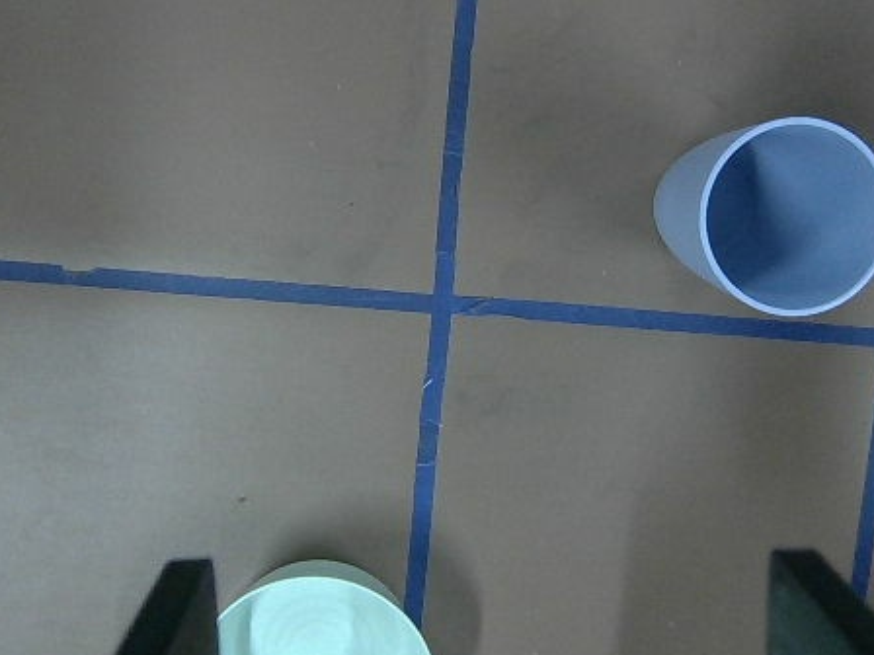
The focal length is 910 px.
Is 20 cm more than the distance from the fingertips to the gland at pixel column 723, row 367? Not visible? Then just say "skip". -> skip
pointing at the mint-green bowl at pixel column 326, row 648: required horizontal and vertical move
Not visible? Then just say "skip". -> Just 6.1 cm left and 18.2 cm down.
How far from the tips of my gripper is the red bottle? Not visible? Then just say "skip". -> skip
